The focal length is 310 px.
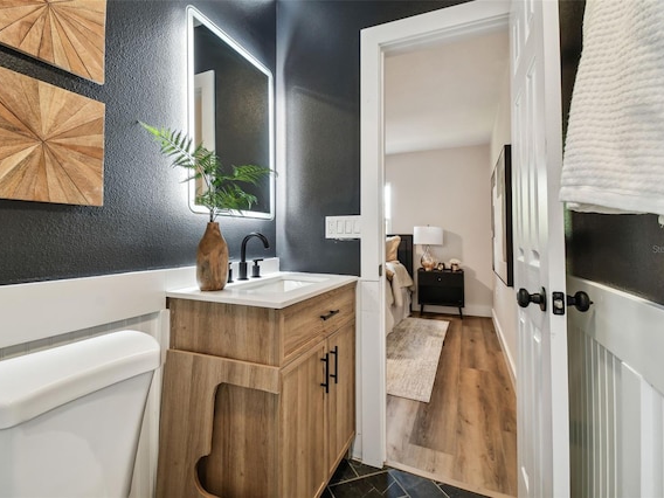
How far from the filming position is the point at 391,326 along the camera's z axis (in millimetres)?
3566

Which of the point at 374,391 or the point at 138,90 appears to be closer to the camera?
the point at 138,90

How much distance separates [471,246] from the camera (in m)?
4.73

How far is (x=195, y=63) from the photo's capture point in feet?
4.41

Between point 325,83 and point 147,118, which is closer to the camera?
point 147,118

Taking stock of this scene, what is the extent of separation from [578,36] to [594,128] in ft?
2.41

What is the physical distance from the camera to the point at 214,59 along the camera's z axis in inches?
57.0

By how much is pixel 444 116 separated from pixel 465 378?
279cm

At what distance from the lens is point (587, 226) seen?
1.00 meters

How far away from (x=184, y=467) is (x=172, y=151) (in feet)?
3.68

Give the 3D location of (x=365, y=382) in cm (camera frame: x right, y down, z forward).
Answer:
(17, 69, 163)

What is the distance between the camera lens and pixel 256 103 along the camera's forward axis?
5.66 feet

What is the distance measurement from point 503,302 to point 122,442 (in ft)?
11.1

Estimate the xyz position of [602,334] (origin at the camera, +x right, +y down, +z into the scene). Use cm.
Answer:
(67, 21, 81)

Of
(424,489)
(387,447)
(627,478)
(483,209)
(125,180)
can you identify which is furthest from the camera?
(483,209)

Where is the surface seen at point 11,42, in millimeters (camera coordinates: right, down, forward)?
(-814, -522, 762)

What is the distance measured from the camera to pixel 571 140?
62 cm

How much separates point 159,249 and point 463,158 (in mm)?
4688

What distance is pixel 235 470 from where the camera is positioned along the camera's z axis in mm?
1031

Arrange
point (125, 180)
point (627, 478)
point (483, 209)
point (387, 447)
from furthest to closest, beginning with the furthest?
point (483, 209) > point (387, 447) > point (125, 180) > point (627, 478)

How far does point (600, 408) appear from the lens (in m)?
0.85

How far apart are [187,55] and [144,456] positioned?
1.55 meters

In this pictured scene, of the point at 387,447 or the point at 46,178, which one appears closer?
the point at 46,178
